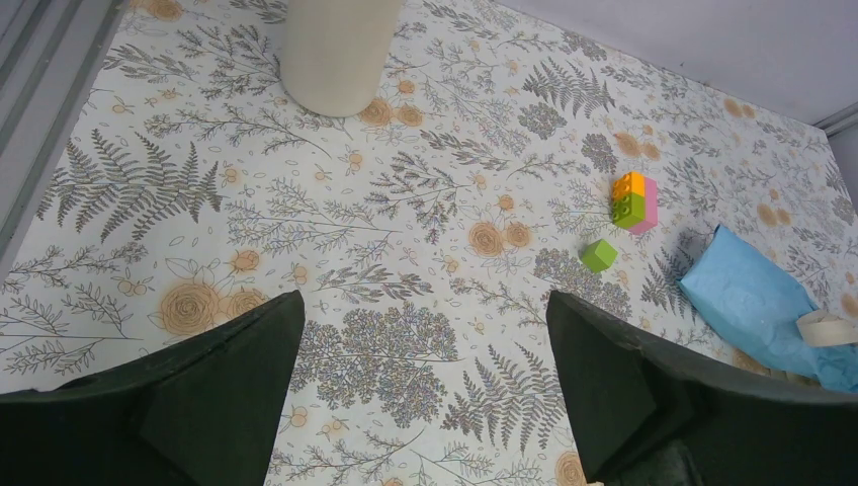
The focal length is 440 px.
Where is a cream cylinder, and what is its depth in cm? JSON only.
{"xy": [338, 39], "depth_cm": 35.2}
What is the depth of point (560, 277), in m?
0.474
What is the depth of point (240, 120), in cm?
40.7
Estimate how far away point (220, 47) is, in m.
0.427
